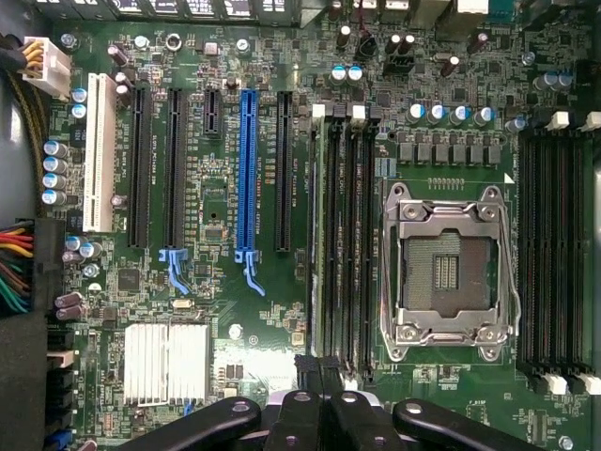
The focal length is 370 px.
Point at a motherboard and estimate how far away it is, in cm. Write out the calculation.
Position in the image: (360, 254)
Edges: (67, 225), (592, 225)
Size in the image = 592 - 67 = 525 px
Actual size ≈ 30.6 cm
Depth = focal length * actual size / size in the image = 370 * 30.6 / 525 = 21.6 cm
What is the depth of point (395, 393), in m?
0.214
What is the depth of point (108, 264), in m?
0.211
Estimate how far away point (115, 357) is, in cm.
20.9
